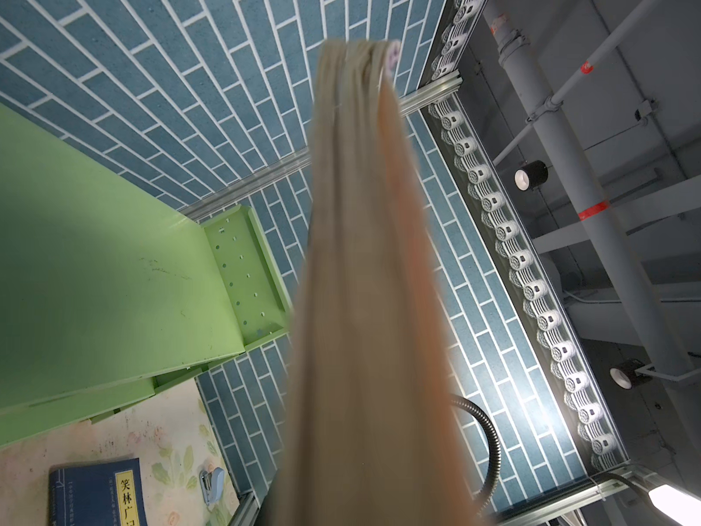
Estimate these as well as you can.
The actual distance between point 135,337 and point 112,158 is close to 19.1 in.
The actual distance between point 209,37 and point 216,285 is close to 13.4 in.
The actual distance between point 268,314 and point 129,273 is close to 8.2 in.
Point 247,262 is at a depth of 17.5 in.
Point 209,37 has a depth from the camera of 17.6 in.
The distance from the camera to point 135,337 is 8.8 in.
